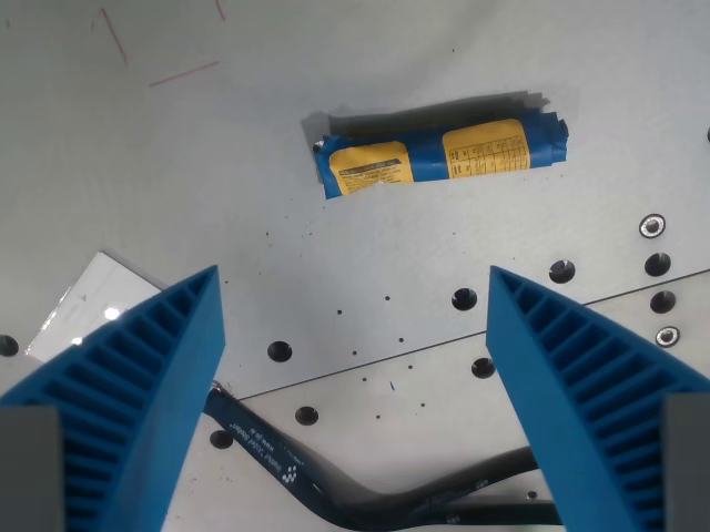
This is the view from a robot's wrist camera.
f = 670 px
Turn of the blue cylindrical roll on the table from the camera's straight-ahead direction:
82°
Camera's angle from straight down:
24°
